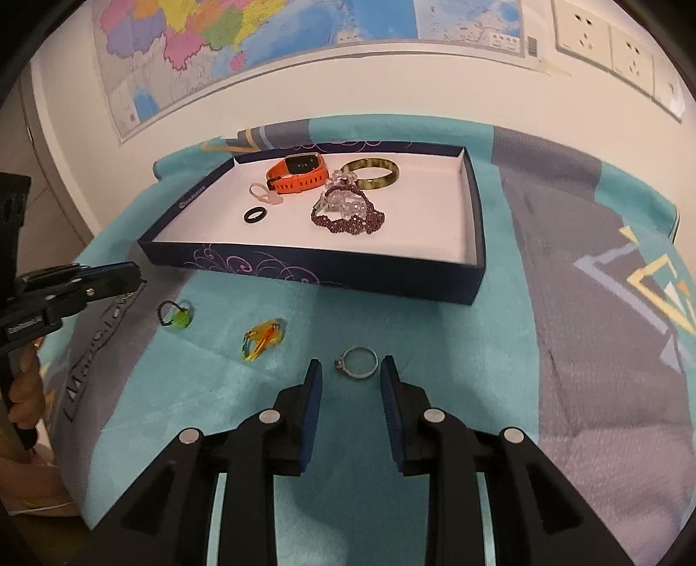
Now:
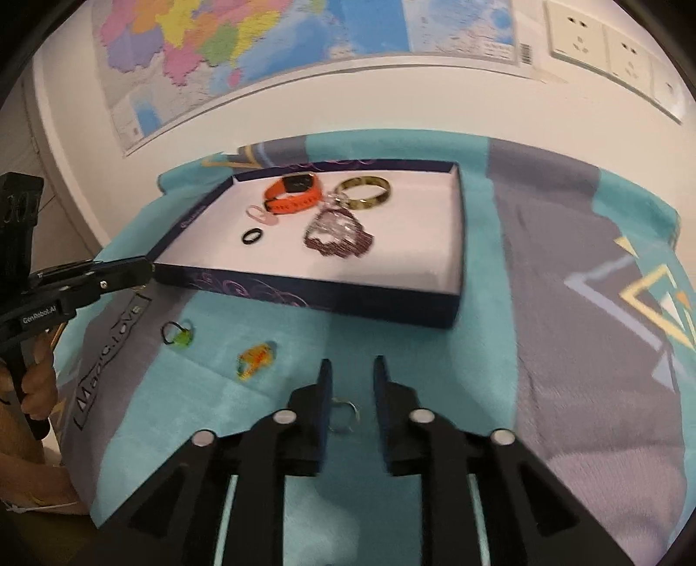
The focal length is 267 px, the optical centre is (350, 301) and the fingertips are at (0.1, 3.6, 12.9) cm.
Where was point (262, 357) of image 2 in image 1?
[271, 335]
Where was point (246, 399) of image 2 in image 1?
[251, 381]
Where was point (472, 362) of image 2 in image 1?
[492, 336]
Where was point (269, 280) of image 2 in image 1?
[277, 254]
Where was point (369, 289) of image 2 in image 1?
[384, 262]
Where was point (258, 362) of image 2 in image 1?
[265, 340]
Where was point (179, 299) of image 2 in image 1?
[178, 279]
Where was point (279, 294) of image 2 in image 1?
[287, 269]
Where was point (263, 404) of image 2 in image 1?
[270, 386]
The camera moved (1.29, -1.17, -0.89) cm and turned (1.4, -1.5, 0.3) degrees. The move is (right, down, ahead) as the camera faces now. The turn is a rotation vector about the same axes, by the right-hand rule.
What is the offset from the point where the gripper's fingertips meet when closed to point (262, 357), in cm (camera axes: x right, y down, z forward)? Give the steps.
In image 1: (271, 335)
Lens distortion: too large to triangulate
Depth ≈ 15.1 cm
Right of the camera ≈ -5.2 cm
Down from the camera ≈ 3.4 cm
Offset = (right, down, depth) - fingertips = (-5.2, 3.4, 15.1) - (0.1, 3.6, 12.9) = (-5.3, -0.2, 2.2) cm
Between the fingers? no
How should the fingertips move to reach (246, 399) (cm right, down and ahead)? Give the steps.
In image 1: (251, 381)
Lens distortion: too large to triangulate
Depth ≈ 14.3 cm
Right of the camera ≈ -6.2 cm
Down from the camera ≈ 5.9 cm
Offset = (right, down, depth) - fingertips = (-6.2, 5.9, 14.3) - (0.1, 3.6, 12.9) = (-6.3, 2.3, 1.4) cm
Between the fingers? no
